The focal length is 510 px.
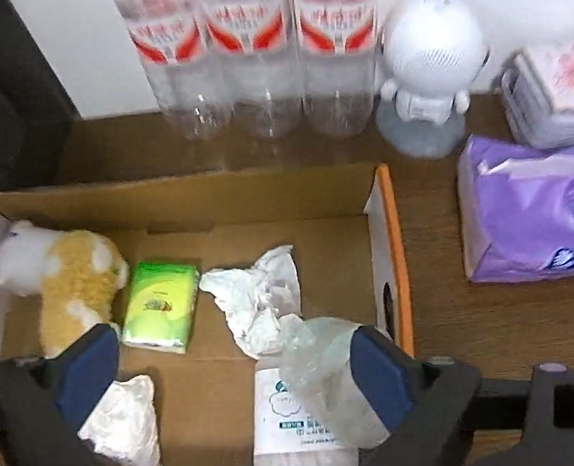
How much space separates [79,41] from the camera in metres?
0.409

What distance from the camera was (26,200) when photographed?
37.3cm

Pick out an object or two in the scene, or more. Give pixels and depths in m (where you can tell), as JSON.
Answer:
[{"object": "white robot speaker", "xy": [430, 62], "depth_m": 0.346}, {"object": "white packet", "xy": [294, 418], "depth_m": 0.298}, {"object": "purple tissue pack", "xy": [541, 216], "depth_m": 0.334}, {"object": "clear plastic bag", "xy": [327, 378]}, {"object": "green tissue pack", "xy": [160, 303], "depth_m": 0.365}]

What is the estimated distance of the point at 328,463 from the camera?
0.928 ft

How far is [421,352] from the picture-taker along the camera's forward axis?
35.4 cm

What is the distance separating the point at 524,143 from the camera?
41.0 centimetres

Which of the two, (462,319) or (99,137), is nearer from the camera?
(462,319)

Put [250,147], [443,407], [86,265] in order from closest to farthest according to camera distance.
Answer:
1. [443,407]
2. [86,265]
3. [250,147]

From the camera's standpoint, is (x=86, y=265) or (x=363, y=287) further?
(x=363, y=287)

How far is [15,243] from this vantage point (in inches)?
14.40

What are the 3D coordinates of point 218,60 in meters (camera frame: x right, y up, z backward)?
(-0.051, 0.133, -0.376)

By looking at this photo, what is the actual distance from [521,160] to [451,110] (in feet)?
0.368

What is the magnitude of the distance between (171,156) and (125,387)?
217 millimetres

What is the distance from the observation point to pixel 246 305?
1.184 ft

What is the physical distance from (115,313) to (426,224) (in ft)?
0.838

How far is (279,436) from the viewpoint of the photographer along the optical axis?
0.962 ft

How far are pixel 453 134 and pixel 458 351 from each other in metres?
0.189

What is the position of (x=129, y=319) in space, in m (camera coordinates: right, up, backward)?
(-0.115, -0.065, -0.362)
